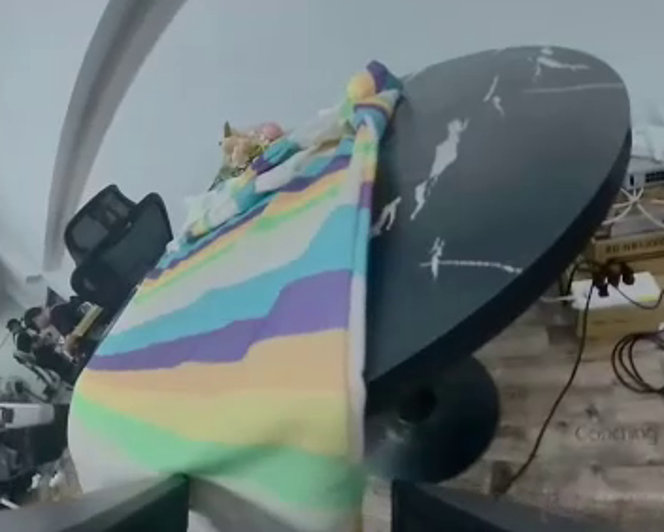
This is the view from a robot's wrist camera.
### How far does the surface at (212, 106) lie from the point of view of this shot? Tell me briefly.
Maybe 102.2 cm.

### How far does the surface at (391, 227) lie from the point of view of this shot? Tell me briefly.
Maybe 12.3 cm.

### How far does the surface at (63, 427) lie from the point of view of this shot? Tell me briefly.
Maybe 22.2 cm.

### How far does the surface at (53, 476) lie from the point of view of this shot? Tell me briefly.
Maybe 164.7 cm.

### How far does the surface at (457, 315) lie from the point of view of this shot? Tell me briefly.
Maybe 7.2 cm.

